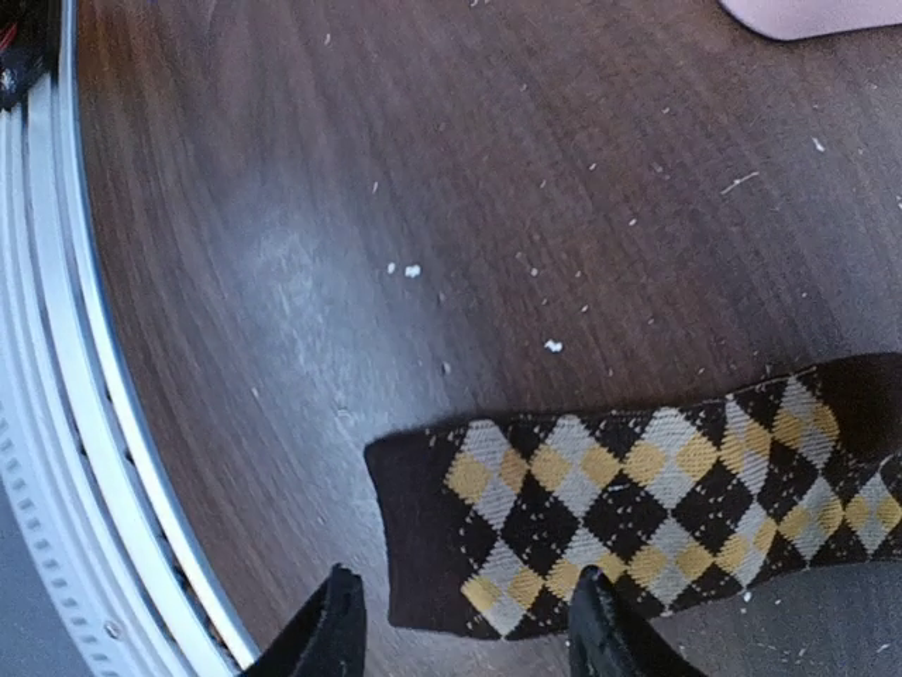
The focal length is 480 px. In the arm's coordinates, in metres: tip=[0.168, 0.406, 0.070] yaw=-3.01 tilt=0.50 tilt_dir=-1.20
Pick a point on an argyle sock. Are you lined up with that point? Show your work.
Argyle sock: at (696, 501)
Spot straight below the gripper: (485, 522)
Gap right in the picture ≈ 0.067 m
Gap up in the picture ≈ 0.004 m
Picture right, in the arm's axes = (cos(yaw), sin(yaw)) = (cos(-3.01), sin(-3.01)) = (-0.991, -0.131)
Picture up, in the arm's axes = (-sin(yaw), cos(yaw)) = (0.131, -0.991)
Move = gap right × picture right + gap up × picture up = 0.067 × (-0.991, -0.131) + 0.004 × (0.131, -0.991) = (-0.066, -0.013) m
Goal = tip + move = (0.168, 0.406) + (-0.066, -0.013) = (0.102, 0.393) m
Distance to move = √((-0.066)² + (-0.013)²) = 0.067 m
Lined up (within 0.02 m)? 0.067 ≥ 0.02, so no
